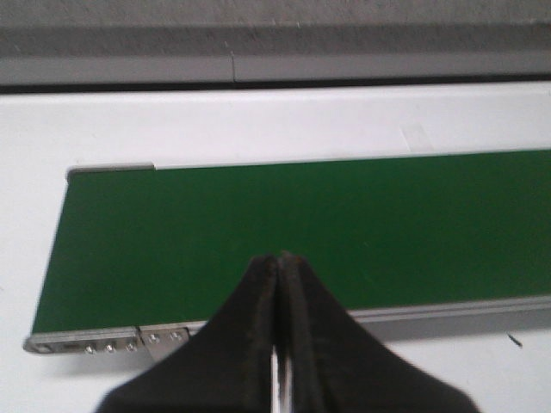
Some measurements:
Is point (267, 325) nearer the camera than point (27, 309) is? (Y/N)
Y
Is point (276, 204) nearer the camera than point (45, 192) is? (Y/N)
Y
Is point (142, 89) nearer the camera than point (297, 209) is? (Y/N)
N
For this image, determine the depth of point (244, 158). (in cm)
50.1 cm
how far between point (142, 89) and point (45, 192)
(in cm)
19.2 cm
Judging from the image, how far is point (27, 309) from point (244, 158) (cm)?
26.3 cm
